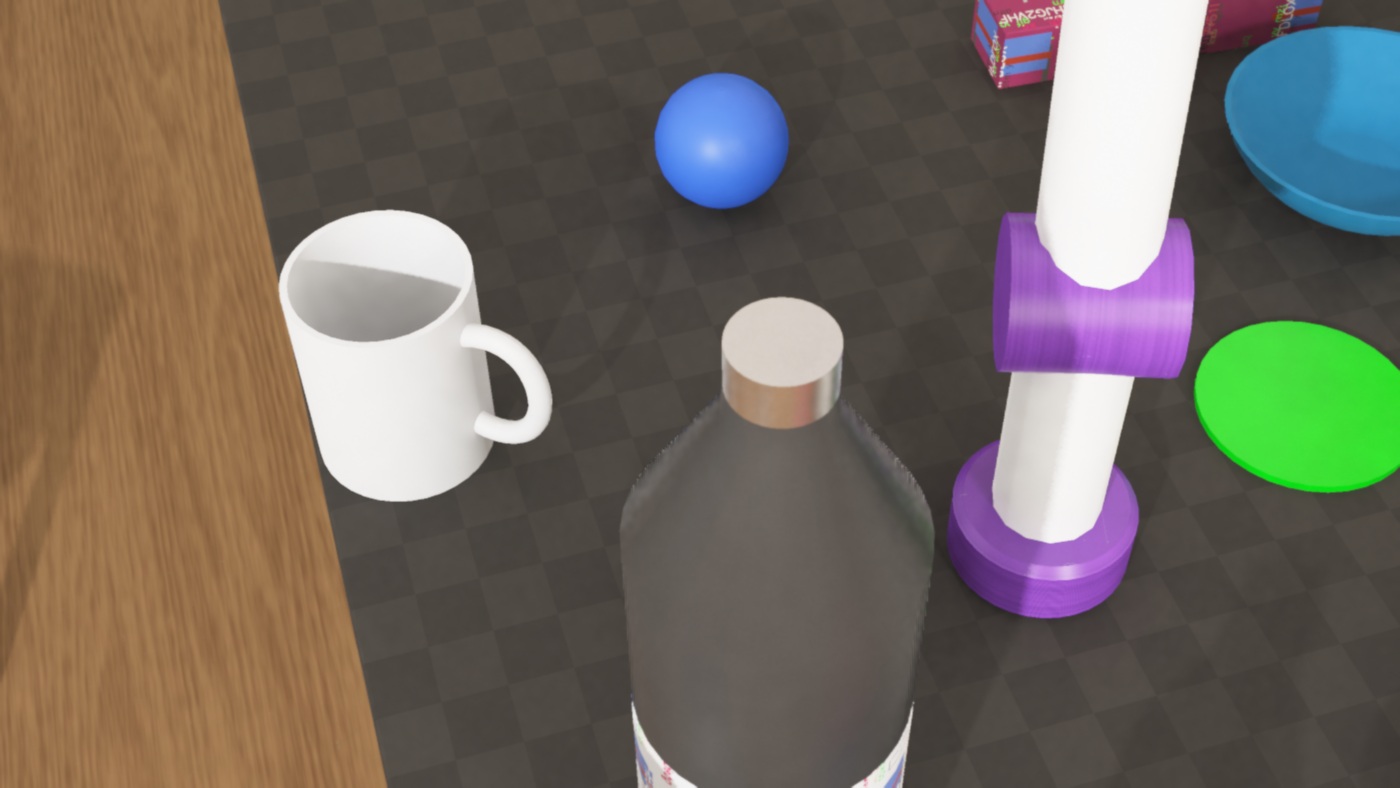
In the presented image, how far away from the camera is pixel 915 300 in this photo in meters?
0.897

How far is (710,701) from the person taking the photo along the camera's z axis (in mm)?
512

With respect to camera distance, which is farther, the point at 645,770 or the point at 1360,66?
the point at 1360,66

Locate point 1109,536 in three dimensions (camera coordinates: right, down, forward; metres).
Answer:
(0.168, 0.058, 0.760)

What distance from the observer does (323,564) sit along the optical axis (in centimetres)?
192.6

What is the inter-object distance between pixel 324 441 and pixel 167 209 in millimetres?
1568

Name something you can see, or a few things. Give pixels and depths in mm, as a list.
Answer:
- bottle [775, 577]: 480 mm
- ball [721, 140]: 892 mm

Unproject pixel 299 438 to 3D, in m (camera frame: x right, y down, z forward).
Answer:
(-0.440, 0.049, 2.038)

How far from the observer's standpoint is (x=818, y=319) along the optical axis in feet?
1.521

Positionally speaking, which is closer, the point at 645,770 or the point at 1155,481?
the point at 645,770

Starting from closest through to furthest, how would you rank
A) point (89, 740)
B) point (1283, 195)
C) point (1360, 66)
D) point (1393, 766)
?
point (1393, 766)
point (1283, 195)
point (1360, 66)
point (89, 740)

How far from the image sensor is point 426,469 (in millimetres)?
808

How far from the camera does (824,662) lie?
492 mm

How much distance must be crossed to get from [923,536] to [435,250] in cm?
35.8

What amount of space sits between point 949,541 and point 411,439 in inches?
9.20

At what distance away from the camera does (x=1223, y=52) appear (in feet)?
3.339

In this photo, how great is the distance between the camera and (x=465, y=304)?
2.511ft

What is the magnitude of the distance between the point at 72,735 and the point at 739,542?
1484 mm
